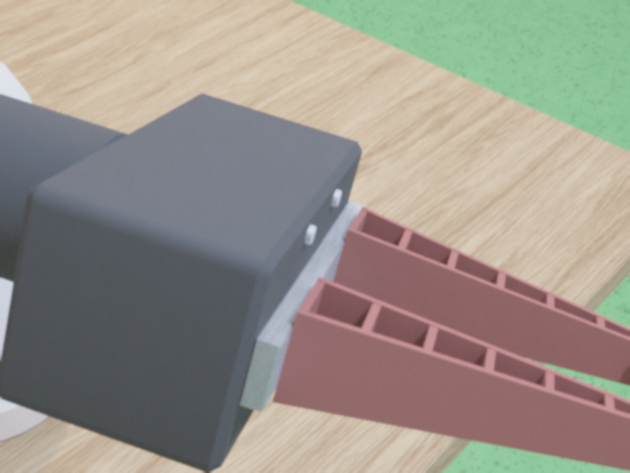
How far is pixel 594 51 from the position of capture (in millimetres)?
2925

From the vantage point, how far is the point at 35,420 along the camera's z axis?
71.8 cm

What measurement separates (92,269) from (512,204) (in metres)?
0.74

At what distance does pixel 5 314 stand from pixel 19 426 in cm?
8.1

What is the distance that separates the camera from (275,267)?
227 mm

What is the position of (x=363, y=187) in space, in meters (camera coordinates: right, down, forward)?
(0.044, -0.044, 0.945)

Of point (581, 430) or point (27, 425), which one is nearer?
point (581, 430)

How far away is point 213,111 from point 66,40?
860mm

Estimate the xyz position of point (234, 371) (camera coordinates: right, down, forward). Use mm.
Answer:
(-18, 30, 231)

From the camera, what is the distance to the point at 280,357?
9.29 inches

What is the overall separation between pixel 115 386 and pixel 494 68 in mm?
2700

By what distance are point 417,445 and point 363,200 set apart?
10.83 inches

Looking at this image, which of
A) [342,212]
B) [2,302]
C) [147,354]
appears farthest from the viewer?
[2,302]

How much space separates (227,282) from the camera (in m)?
0.22

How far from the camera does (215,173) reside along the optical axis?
0.871 ft

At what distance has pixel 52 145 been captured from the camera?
10.84 inches

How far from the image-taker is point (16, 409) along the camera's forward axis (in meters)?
0.70

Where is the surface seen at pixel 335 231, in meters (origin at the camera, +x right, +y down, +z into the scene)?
(0.006, -0.002, 0.307)

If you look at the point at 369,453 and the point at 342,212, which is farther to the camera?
the point at 369,453

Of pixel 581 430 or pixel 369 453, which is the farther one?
pixel 369 453

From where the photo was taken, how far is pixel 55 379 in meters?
0.24

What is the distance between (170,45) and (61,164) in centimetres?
87.7

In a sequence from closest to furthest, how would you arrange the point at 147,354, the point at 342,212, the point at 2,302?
1. the point at 147,354
2. the point at 342,212
3. the point at 2,302
